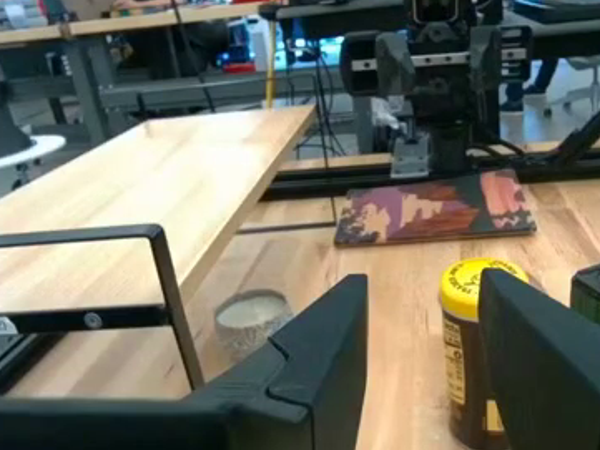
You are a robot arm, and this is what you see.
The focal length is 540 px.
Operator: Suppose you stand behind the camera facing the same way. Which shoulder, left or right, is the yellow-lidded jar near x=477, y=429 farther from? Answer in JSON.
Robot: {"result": "left"}
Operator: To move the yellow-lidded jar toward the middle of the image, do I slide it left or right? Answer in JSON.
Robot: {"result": "left"}
